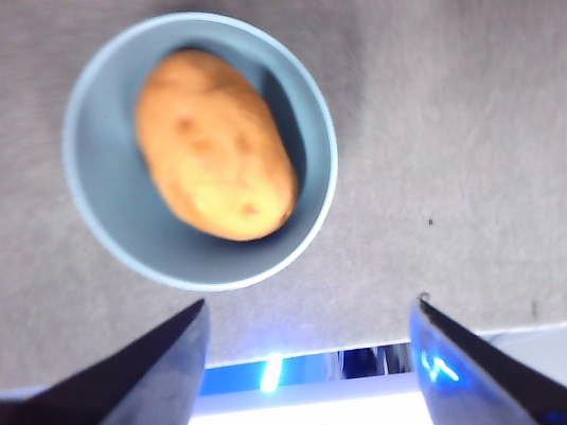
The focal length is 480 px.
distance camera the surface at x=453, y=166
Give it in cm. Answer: About 25.4 centimetres.
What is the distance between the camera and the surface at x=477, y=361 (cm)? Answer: About 9.1 centimetres.
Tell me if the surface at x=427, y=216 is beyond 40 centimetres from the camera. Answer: No.
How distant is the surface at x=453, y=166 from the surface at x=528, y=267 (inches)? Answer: About 2.9 inches.
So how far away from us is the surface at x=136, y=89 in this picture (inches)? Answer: About 9.1 inches.
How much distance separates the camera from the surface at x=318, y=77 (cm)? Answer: About 25.3 centimetres.
